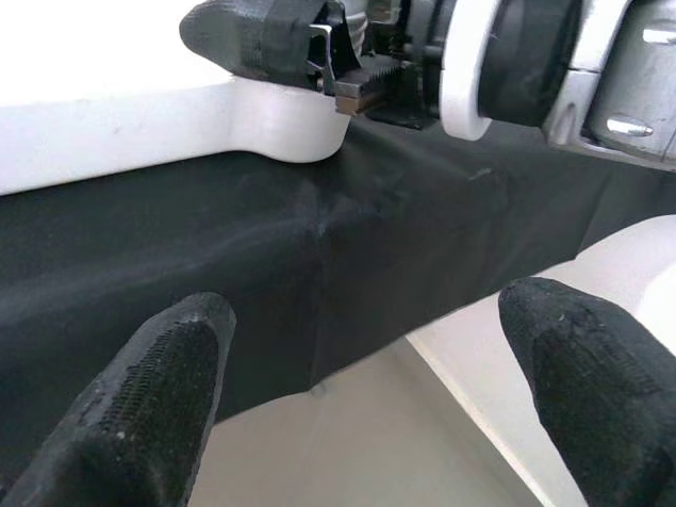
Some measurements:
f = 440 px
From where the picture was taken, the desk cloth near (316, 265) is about 9 inches away.
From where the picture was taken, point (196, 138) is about 9 inches away.
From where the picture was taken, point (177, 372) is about 3 inches away.
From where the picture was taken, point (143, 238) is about 8 inches away.
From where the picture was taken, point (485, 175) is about 11 inches away.
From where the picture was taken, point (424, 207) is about 10 inches away.
